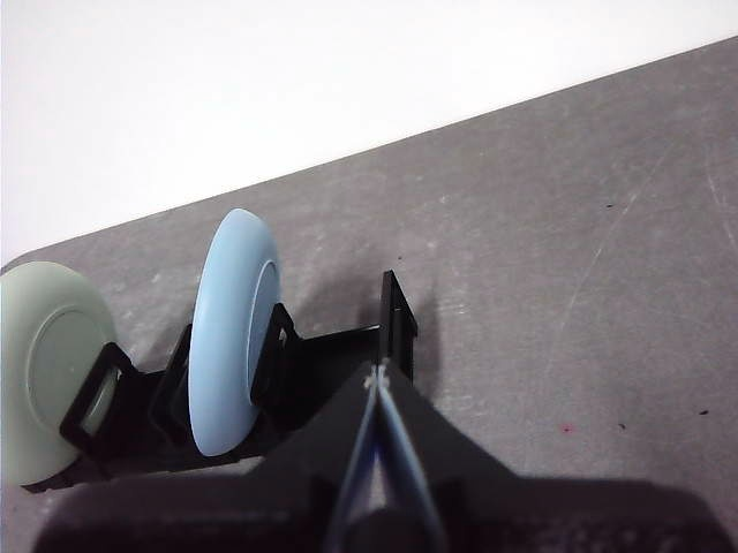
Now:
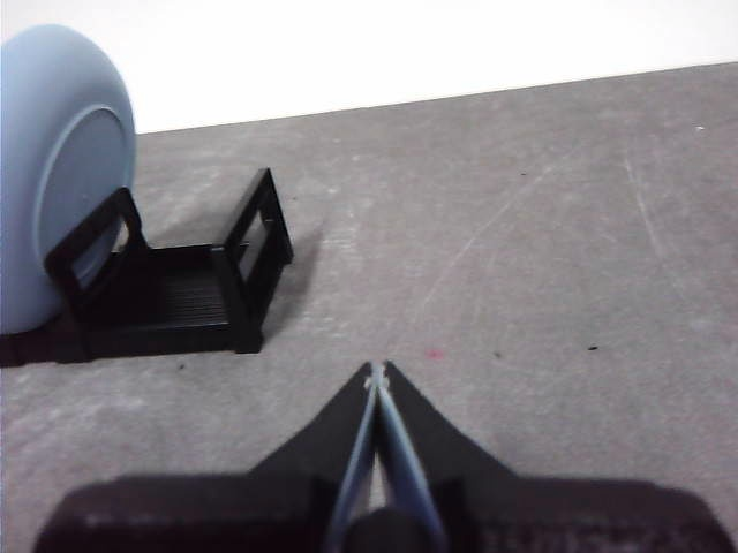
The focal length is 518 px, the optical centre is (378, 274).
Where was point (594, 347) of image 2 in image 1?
[704, 411]
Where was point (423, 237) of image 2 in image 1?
[529, 296]
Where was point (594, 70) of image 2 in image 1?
[660, 50]
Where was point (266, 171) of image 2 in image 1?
[390, 273]
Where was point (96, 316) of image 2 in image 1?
[284, 414]
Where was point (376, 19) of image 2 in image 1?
[434, 47]
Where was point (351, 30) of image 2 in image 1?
[412, 63]
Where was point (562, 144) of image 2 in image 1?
[641, 161]
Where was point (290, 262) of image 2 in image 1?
[416, 335]
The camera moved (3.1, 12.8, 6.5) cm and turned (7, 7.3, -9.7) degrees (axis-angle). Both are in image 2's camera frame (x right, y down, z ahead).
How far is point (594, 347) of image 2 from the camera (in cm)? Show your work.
In image 1: (704, 411)
Lens distortion: small
Without the rotation = (704, 411) rotated by (-7, -7.3, 9.7) degrees = (599, 517)
Parallax in y = 517 - 347 = 170 px
Pixels from centre = 517 - 274 = 243 px
Depth = (focal length * move down - pixels from centre * move ahead) / parallax = (518 * 12.8 - 243 * 6.5) / 170 = (6630.4 - 1579.5) / 170 = 5050.9 / 170 = 29.7 cm
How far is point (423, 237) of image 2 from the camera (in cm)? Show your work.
In image 1: (529, 296)
Lens distortion: small
Without the rotation = (529, 296) rotated by (-7, -7.3, 9.7) degrees = (451, 378)
Parallax in y = 378 - 237 = 141 px
Pixels from centre = 378 - 274 = 104 px
Depth = (focal length * move down - pixels from centre * move ahead) / parallax = (518 * 12.8 - 104 * 6.5) / 141 = (6630.4 - 676) / 141 = 5954.4 / 141 = 42.2 cm
